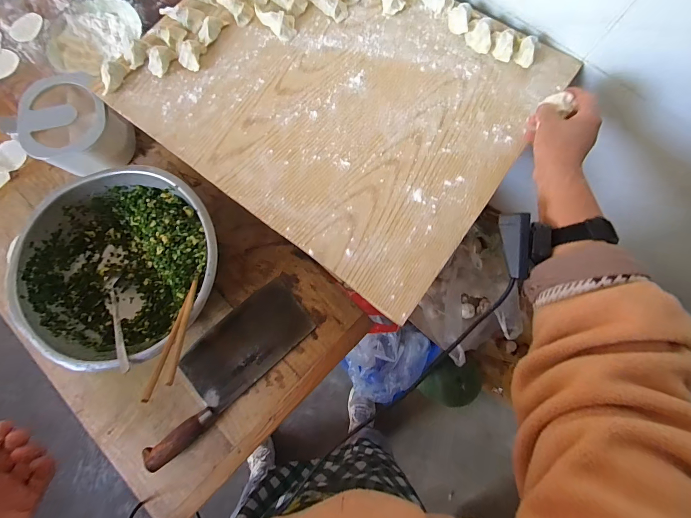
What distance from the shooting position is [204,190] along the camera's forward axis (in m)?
0.543

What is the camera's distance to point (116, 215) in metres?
0.507

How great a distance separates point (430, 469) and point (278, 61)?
1.276 meters

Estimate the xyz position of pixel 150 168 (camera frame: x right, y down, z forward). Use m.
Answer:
(-0.277, -0.130, 0.453)

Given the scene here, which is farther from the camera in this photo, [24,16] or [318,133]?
[24,16]

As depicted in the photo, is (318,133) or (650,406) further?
(318,133)

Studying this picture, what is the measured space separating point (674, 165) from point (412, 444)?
3.508 ft

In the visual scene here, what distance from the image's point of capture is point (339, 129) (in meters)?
0.463

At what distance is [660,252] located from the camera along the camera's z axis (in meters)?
0.676

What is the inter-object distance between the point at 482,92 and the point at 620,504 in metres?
0.481

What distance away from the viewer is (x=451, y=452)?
1146 mm

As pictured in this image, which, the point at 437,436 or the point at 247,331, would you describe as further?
the point at 437,436

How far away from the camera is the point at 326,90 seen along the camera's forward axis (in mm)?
480

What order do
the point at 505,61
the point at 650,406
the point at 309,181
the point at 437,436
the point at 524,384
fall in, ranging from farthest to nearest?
the point at 437,436, the point at 505,61, the point at 309,181, the point at 524,384, the point at 650,406

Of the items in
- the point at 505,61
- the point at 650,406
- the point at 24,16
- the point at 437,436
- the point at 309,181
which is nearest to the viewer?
the point at 650,406

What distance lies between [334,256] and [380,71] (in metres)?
0.297

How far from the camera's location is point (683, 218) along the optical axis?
0.629 m

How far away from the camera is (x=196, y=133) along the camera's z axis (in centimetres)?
45.8

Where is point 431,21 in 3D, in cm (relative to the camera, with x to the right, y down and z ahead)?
(13.6, -37.6, 51.2)

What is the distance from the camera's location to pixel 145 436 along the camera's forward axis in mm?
485

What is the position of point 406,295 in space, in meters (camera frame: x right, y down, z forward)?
(0.073, 0.043, 0.402)

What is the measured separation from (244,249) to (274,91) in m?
0.244

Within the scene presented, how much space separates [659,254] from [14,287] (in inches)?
43.47
